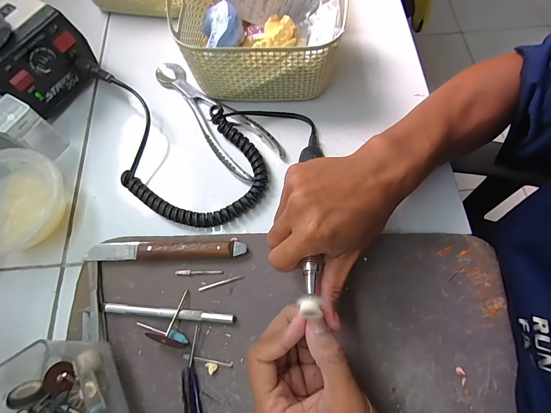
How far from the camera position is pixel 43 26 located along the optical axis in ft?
0.994

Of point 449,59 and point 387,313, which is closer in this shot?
point 387,313

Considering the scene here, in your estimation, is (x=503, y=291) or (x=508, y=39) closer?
(x=503, y=291)

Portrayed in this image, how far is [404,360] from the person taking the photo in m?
0.252

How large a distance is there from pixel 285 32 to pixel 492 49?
1.617m

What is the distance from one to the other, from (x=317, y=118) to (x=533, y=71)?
8.23 inches

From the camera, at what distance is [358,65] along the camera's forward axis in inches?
14.47

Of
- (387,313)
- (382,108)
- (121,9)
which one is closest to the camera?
(387,313)

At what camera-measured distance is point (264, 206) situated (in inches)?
12.28

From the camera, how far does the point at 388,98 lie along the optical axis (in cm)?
35.4

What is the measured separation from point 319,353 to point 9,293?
0.968ft

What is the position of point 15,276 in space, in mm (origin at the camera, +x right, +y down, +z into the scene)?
(-252, 68, 294)

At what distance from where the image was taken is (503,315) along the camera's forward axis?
0.263 meters

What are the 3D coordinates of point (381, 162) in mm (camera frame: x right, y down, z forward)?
(85, -36, 244)

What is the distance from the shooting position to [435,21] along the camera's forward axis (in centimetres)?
135.1

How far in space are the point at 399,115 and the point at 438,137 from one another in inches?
3.78

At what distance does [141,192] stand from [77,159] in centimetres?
10.3

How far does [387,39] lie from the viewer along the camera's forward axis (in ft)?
1.242

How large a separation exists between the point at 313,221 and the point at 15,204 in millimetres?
288

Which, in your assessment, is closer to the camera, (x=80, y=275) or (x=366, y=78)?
(x=80, y=275)

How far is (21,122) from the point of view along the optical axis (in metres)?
0.291

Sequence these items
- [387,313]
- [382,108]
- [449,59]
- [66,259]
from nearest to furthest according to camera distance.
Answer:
[387,313], [66,259], [382,108], [449,59]

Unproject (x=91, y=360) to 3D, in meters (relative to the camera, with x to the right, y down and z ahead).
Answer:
(-0.147, 0.123, 0.241)
